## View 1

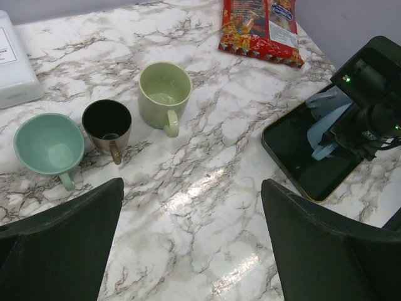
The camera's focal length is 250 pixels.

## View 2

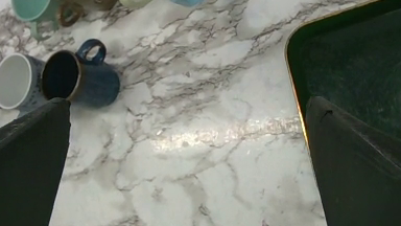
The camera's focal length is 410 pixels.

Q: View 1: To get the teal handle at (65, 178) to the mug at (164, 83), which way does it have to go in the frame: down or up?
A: up
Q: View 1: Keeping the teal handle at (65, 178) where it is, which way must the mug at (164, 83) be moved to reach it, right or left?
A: left
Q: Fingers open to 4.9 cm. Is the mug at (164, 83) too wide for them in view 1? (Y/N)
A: Y
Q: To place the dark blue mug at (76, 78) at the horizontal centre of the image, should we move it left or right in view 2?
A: right
